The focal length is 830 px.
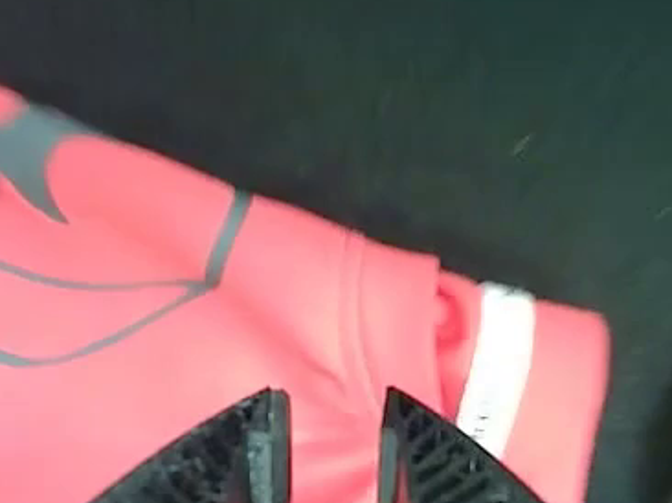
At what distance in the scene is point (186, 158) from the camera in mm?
203

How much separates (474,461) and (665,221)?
124 millimetres

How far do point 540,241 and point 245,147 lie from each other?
7.6 cm

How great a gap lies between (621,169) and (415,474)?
127 millimetres

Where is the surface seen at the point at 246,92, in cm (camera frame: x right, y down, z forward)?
(-2.2, -3.8, 20.3)

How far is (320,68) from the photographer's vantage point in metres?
0.204

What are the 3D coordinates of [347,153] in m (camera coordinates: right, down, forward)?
(0.003, -0.024, 0.205)

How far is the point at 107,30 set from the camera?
0.658 feet

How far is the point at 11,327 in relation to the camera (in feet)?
0.630

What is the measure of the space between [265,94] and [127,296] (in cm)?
5.9

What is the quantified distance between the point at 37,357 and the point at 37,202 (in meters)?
0.036

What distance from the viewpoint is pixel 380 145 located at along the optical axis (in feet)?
0.673

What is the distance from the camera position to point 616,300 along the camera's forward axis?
0.210m

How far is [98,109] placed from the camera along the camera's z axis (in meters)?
0.201

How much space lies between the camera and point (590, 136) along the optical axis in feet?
0.681

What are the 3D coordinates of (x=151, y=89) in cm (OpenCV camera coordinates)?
(-4.4, -3.9, 20.2)

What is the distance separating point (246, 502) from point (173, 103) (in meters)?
0.115

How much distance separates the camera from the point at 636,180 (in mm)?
209
